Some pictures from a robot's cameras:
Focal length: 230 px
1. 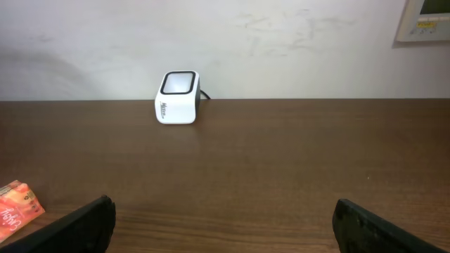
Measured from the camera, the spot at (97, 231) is 8 centimetres away.
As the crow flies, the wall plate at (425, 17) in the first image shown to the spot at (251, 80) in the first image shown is 40 centimetres.
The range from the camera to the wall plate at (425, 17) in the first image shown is 49 centimetres.
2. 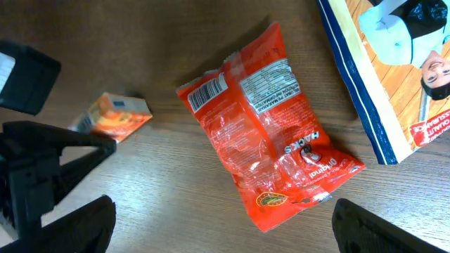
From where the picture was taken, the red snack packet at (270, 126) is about 18 centimetres away.
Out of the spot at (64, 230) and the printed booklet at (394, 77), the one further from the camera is the printed booklet at (394, 77).
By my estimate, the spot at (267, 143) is 18 centimetres from the camera.
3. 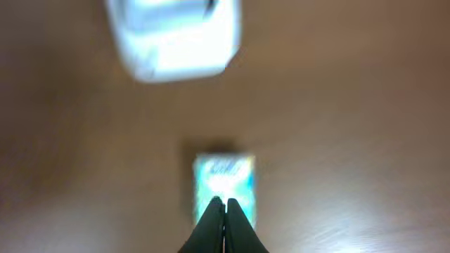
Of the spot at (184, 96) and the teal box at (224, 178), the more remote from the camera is the spot at (184, 96).
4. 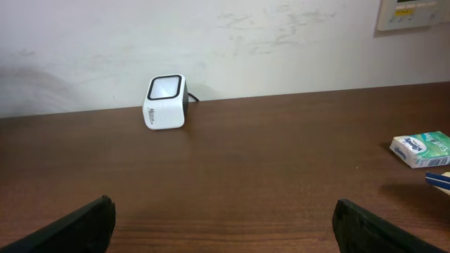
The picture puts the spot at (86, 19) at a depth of 55 centimetres.
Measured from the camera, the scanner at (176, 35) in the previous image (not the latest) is 17 centimetres away.
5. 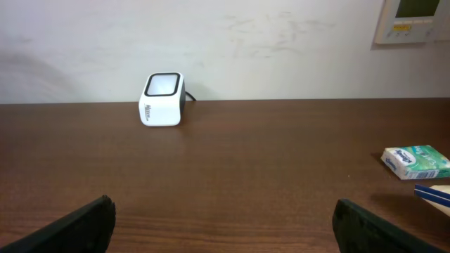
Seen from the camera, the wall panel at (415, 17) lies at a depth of 50 centimetres.
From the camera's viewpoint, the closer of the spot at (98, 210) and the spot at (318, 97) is the spot at (98, 210).
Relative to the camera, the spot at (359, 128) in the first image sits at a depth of 46 centimetres.
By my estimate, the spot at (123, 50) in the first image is 60 centimetres from the camera.
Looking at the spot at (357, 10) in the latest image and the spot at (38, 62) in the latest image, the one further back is the spot at (38, 62) in the latest image.
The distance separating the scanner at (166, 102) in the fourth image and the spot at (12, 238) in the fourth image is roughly 32 centimetres.
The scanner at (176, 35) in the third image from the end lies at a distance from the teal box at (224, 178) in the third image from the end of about 13 centimetres.
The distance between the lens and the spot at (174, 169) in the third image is 24 centimetres.
